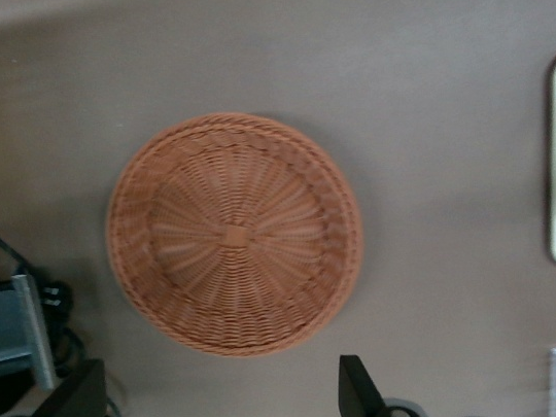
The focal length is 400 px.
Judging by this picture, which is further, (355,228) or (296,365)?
(296,365)

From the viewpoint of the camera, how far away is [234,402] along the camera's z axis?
22.50 inches

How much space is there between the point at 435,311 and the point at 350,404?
1.479 ft

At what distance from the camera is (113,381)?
22.42 inches

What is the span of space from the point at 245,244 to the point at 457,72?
31.8 centimetres

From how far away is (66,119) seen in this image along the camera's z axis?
485 millimetres

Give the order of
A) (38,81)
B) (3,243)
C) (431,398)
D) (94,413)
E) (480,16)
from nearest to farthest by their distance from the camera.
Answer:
(94,413) < (480,16) < (38,81) < (3,243) < (431,398)

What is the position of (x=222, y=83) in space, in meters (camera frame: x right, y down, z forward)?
(-0.064, -0.144, 0.469)

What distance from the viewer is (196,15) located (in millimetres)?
454

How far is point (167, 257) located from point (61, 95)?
23.2 cm

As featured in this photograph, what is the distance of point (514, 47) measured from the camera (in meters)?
0.45

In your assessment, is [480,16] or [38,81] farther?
[38,81]

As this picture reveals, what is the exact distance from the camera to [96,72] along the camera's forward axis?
47.1cm

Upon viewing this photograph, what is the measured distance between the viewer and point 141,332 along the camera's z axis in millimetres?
549

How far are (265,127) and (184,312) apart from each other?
0.26 meters

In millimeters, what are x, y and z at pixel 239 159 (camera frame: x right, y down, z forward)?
(-46, -58, 475)

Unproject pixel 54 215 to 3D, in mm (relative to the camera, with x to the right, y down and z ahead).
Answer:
(-290, 9, 513)

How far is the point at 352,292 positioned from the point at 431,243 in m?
0.12

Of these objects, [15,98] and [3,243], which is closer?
[15,98]

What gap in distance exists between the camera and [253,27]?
1.492 feet

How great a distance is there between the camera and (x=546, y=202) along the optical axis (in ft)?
1.61

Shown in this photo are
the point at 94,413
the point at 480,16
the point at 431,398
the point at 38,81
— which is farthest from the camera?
the point at 431,398

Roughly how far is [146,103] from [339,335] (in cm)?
38.8
